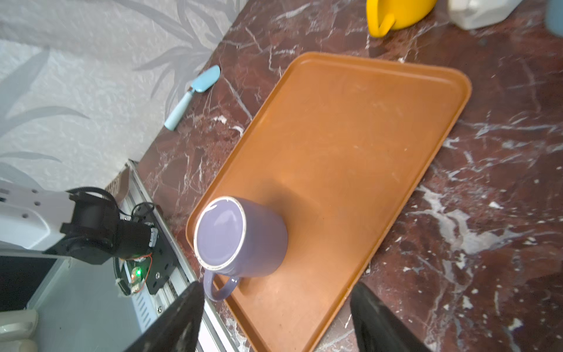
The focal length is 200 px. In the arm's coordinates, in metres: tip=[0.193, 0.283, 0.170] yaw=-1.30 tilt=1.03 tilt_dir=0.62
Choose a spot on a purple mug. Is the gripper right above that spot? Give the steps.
Purple mug: at (241, 232)
Where the gripper would land: (343, 286)
Gap right in the picture ≈ -0.074 m
Gap up in the picture ≈ 0.047 m
Picture right, in the arm's axes = (cos(yaw), sin(yaw)) = (cos(-1.30), sin(-1.30)) = (0.267, -0.964)
Picture up, in the arm's axes = (-sin(yaw), cos(yaw)) = (0.964, 0.267)
Move = gap right × picture right + gap up × picture up = -0.074 × (0.267, -0.964) + 0.047 × (0.964, 0.267) = (0.026, 0.084) m
Target = tip + move = (0.193, 0.283) + (0.026, 0.084) = (0.219, 0.367) m
Length of the move = √(0.026² + 0.084²) = 0.088 m
Lined up (within 0.02 m)? 0.088 ≥ 0.02, so no
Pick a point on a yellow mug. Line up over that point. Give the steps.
Yellow mug: at (390, 13)
Where the gripper would land: (343, 286)
Gap right in the picture ≈ 0.124 m
Gap up in the picture ≈ 0.313 m
Picture right, in the arm's axes = (cos(yaw), sin(yaw)) = (cos(-1.30), sin(-1.30)) = (0.267, -0.964)
Picture up, in the arm's axes = (-sin(yaw), cos(yaw)) = (0.964, 0.267)
Move = gap right × picture right + gap up × picture up = 0.124 × (0.267, -0.964) + 0.313 × (0.964, 0.267) = (0.335, -0.036) m
Target = tip + move = (0.193, 0.283) + (0.335, -0.036) = (0.528, 0.247) m
Length of the move = √(0.335² + (-0.036)²) = 0.337 m
Lined up before moving (within 0.02 m)? 0.337 ≥ 0.02, so no
